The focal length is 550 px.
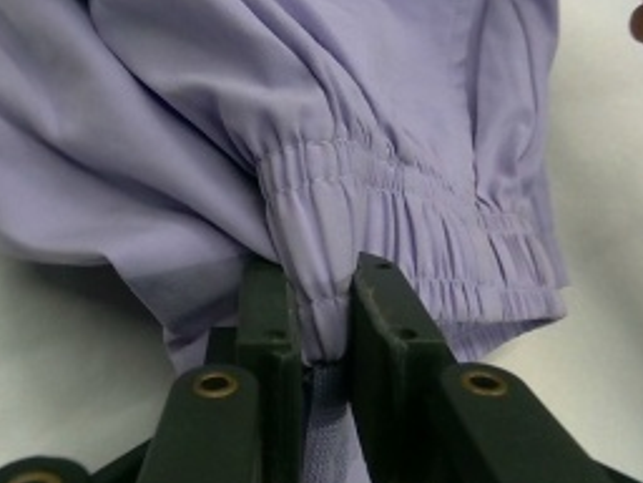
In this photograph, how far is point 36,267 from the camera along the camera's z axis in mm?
135

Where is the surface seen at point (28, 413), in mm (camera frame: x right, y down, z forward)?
(-70, 41, 122)

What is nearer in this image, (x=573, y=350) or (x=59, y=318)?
(x=59, y=318)

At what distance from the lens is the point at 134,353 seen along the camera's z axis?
142 millimetres

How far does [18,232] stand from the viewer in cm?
9.6

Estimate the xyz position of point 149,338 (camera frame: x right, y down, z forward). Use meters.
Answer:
(-0.048, 0.027, 0.146)

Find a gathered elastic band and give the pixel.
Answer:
(393, 202)

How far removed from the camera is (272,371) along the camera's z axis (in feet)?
0.246

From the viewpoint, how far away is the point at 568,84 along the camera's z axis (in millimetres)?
356

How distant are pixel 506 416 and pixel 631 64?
0.448 m

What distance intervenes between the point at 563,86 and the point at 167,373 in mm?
308

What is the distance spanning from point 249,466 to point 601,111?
38.0 centimetres

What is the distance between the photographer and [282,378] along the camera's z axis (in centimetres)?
7.5

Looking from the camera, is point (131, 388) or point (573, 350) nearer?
point (131, 388)

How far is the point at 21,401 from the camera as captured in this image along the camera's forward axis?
122 millimetres

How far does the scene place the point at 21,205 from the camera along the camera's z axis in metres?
0.098

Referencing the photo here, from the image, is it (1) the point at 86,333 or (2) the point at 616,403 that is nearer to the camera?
(1) the point at 86,333

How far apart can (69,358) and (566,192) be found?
0.268 metres
